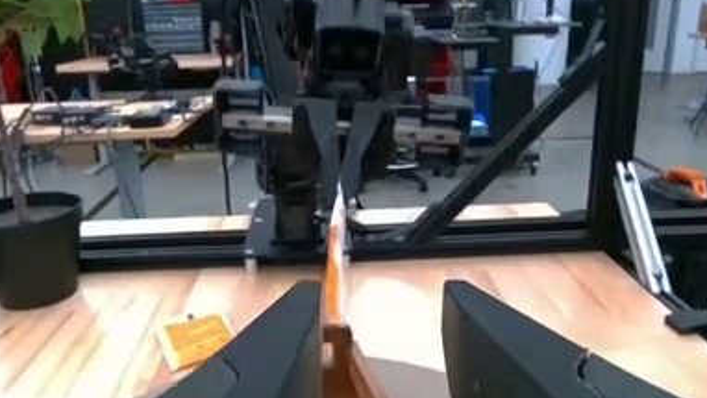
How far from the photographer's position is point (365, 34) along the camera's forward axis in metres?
0.404

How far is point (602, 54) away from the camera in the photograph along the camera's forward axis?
0.650m

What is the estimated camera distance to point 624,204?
0.669 m

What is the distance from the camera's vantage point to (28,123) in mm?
1965

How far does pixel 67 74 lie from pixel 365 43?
142.39 inches

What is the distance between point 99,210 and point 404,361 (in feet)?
10.077

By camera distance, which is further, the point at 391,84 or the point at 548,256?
the point at 548,256

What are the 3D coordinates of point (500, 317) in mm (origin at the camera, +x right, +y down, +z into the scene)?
(21, 17, 88)

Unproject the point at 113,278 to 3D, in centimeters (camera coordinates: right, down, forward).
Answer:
(-27.3, 9.0, 66.8)

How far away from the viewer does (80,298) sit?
624 mm

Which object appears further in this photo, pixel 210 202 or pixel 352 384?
pixel 210 202

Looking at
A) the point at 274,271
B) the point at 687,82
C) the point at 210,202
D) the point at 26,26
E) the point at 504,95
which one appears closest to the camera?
the point at 26,26

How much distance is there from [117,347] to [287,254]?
21.4 cm

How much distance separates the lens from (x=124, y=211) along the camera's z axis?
231.1 cm

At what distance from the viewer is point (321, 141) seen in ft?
1.304

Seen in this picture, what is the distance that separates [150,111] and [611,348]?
75.18 inches

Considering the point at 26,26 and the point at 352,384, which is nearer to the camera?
the point at 352,384

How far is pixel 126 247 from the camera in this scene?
722 mm

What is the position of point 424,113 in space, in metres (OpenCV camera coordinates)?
(0.051, -0.061, 0.435)

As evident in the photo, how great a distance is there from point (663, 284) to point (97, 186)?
3.403 meters

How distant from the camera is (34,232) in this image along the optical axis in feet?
1.904

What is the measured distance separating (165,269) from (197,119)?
142.4 centimetres

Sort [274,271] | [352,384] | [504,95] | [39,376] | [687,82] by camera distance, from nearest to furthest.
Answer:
[352,384] < [39,376] < [274,271] < [504,95] < [687,82]
